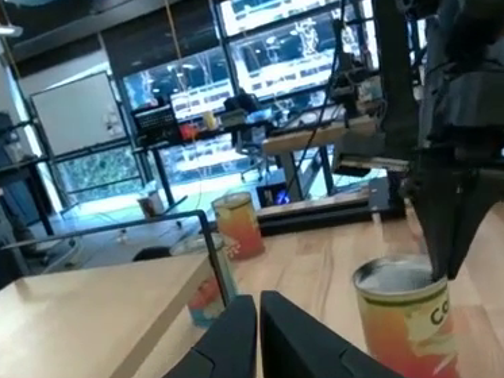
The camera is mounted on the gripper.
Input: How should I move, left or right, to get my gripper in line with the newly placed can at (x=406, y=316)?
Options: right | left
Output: right
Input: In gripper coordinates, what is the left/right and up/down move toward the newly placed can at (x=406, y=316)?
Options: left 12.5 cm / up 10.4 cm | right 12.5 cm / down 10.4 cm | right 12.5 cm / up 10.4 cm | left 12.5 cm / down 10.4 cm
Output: right 12.5 cm / down 10.4 cm
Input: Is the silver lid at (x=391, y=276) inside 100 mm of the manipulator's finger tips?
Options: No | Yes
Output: No
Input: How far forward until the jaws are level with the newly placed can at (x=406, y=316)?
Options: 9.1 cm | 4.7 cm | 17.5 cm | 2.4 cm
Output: 17.5 cm
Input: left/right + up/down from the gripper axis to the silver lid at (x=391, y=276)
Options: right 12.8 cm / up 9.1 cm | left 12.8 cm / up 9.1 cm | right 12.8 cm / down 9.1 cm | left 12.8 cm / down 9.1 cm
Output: right 12.8 cm / down 9.1 cm
